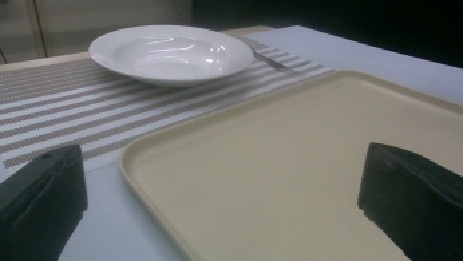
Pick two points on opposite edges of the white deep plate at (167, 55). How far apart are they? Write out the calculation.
Physical size ≈ 20.3 cm
Edge pixels: (91, 56), (252, 56)
Size in the image = 252 - 91 = 161 px
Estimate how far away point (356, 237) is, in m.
0.190
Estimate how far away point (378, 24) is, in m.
0.813
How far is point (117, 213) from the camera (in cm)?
19.8
